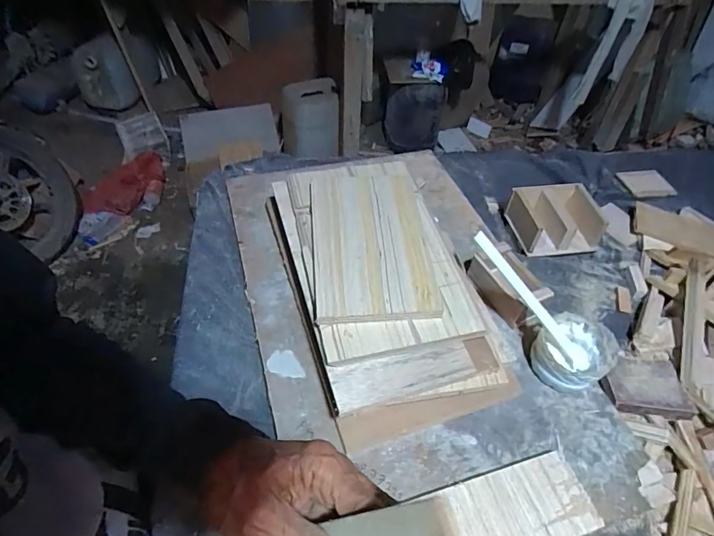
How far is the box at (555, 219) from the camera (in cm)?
76.1
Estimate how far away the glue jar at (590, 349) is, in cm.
56.6
